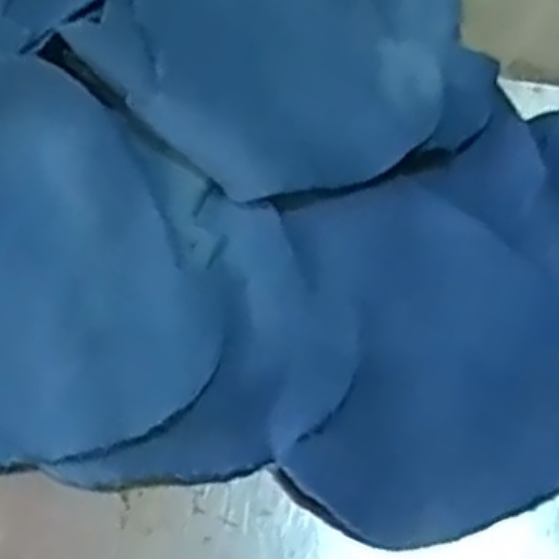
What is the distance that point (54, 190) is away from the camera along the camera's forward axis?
364mm

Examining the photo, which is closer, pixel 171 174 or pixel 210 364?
pixel 210 364

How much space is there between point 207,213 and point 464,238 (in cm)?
9.5

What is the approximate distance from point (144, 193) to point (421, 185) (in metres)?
0.10

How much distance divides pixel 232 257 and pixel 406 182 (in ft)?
0.24

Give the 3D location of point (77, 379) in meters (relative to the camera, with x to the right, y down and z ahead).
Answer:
(-0.069, 0.034, 0.336)

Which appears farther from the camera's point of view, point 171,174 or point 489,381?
point 171,174

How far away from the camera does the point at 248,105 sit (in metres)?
0.39

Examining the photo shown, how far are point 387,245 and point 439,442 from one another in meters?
0.08

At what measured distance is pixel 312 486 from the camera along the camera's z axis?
12.85 inches

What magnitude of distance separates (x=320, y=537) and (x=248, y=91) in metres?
0.17

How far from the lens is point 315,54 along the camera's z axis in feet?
1.33

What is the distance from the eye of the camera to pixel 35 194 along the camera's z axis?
36.2cm

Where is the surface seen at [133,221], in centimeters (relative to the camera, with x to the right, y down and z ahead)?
(-5.4, -2.1, 36.6)

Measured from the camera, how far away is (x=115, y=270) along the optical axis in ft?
1.16

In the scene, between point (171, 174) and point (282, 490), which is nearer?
point (282, 490)

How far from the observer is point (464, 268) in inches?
14.21

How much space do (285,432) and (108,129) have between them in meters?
0.14

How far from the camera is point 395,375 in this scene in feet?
1.12

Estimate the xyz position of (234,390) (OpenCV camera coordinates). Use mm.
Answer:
(-16, 38, 339)

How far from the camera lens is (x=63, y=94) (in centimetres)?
38.6
